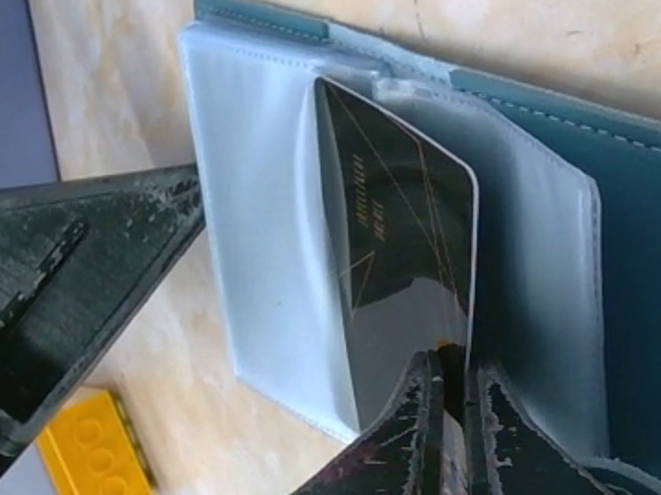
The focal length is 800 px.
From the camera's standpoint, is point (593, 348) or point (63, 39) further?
point (63, 39)

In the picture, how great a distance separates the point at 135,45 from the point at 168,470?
22.6cm

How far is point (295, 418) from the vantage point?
0.824ft

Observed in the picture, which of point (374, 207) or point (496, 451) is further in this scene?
point (374, 207)

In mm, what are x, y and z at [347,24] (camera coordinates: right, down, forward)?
(4, -44, 159)

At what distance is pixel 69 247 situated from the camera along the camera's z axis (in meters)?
0.223

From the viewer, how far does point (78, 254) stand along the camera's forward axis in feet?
0.735

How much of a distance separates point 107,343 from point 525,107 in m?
0.144

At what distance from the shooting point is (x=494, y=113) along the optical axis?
12.4cm

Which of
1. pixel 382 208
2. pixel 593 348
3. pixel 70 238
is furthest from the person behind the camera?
pixel 70 238

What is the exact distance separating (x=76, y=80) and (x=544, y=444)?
0.269m

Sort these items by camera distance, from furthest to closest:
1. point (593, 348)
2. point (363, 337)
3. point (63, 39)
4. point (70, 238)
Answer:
point (63, 39)
point (70, 238)
point (363, 337)
point (593, 348)

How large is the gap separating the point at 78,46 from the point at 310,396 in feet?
0.571

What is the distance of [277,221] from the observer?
188mm

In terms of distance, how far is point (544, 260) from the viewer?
0.118 meters

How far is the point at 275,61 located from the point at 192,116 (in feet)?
0.112

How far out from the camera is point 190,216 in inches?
8.78

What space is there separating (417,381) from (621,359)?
0.032 meters

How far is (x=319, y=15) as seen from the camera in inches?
6.55

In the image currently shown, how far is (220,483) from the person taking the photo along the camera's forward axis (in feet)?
1.127

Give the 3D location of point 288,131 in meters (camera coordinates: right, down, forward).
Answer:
(-0.008, -0.025, 0.175)

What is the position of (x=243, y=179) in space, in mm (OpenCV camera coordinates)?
(-19, -16, 192)

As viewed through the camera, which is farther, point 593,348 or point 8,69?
point 8,69
